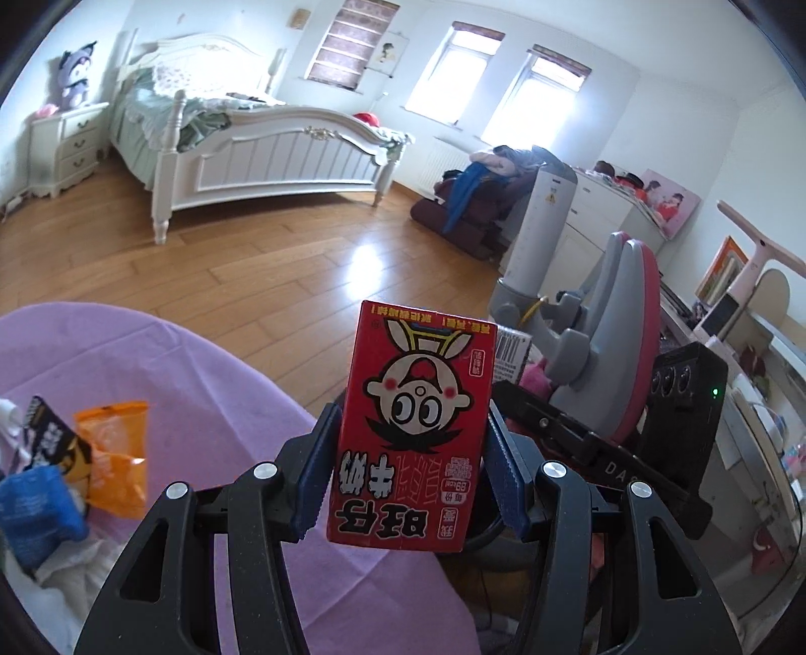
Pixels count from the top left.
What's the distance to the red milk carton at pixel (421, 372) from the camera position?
About 10.4 cm from the camera.

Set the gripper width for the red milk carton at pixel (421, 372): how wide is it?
Best guess: 4.9 cm.

